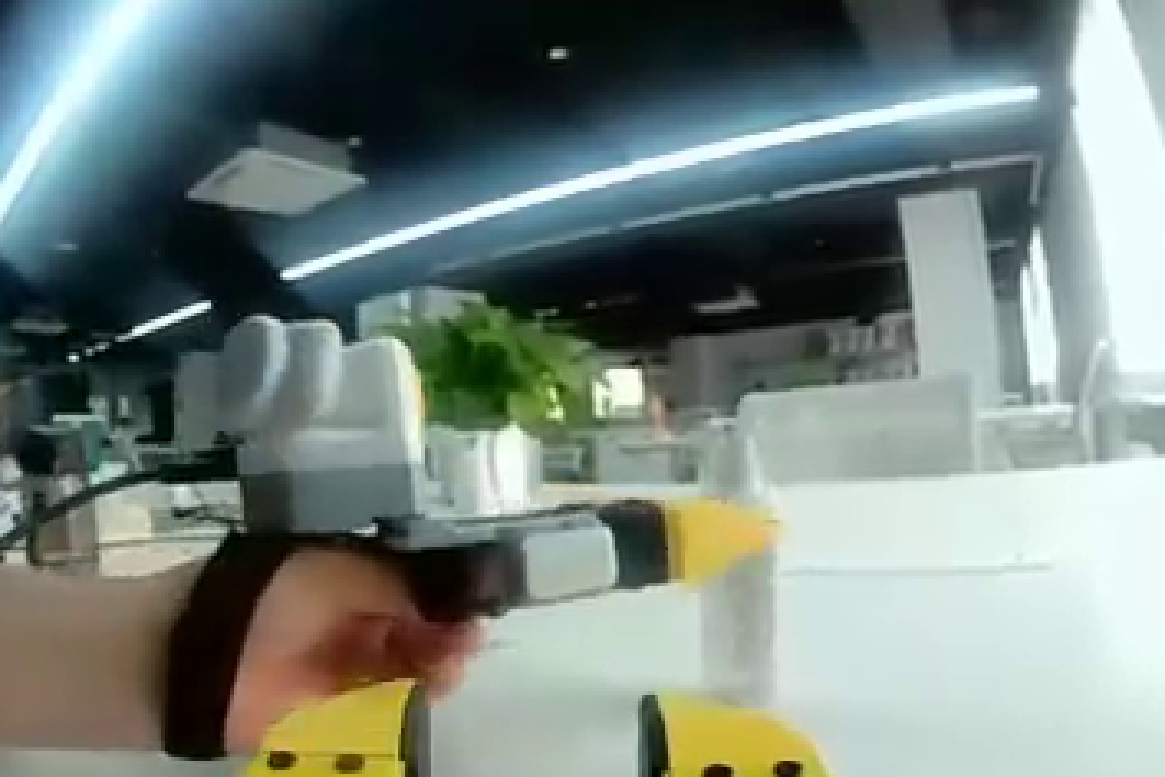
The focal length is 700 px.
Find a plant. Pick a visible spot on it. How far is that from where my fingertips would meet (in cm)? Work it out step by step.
Where the fingertips would meet: at (616, 647), depth ≈ 12.8 cm
Plant: at (495, 370), depth ≈ 99.0 cm
Ahead = object depth - fingertip depth = 99.0 - 12.8 = 86.2 cm
Right of the fingertips ≈ -10.0 cm
Down from the fingertips ≈ -4.3 cm
Total distance = √(ahead² + right² + down²) = √(86.2² + (-10.0)² + (-4.3)²) = 86.9 cm
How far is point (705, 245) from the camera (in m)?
5.46
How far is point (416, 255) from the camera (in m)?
5.25
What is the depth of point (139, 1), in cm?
226.8
